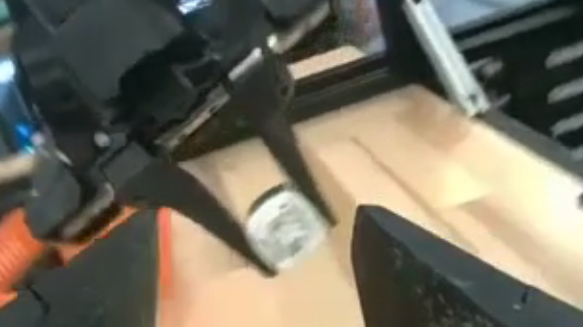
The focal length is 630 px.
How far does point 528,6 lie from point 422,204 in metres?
0.38

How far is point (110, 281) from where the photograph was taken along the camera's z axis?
0.07m

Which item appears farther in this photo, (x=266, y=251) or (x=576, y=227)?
(x=576, y=227)

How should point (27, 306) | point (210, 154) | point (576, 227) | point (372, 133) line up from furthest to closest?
point (210, 154), point (372, 133), point (576, 227), point (27, 306)

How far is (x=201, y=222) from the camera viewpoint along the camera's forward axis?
0.28 meters

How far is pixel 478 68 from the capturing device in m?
0.71

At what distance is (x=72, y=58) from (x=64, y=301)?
0.639 feet

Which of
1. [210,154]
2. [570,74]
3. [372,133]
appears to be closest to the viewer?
[372,133]

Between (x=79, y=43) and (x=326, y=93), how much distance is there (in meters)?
0.46

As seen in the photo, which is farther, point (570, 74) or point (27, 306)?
point (570, 74)

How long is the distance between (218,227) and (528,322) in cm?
21.6

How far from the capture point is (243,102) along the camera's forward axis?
0.894ft

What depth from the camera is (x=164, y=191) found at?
0.28m

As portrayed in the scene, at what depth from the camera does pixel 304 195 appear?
10.86 inches

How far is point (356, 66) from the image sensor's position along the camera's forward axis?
72.8cm

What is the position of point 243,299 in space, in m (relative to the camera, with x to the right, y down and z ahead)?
(-0.035, 0.094, 0.436)

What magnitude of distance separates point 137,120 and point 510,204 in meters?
0.30

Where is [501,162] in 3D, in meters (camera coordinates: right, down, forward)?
(0.163, -0.001, 0.519)

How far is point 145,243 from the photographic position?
88 mm

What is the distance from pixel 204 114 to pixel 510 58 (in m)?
0.51

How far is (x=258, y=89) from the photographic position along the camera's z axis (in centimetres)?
27.3

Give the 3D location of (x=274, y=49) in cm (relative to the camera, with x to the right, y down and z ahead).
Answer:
(-0.9, -5.3, 29.0)
